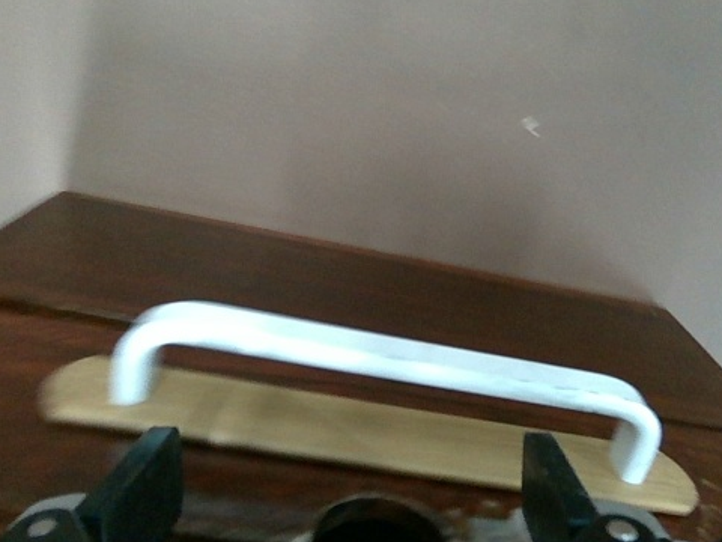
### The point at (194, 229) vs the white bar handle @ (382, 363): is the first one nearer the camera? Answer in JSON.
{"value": false}

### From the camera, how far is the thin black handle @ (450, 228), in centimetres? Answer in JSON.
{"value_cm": null}

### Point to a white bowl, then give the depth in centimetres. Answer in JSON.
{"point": null, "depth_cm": null}

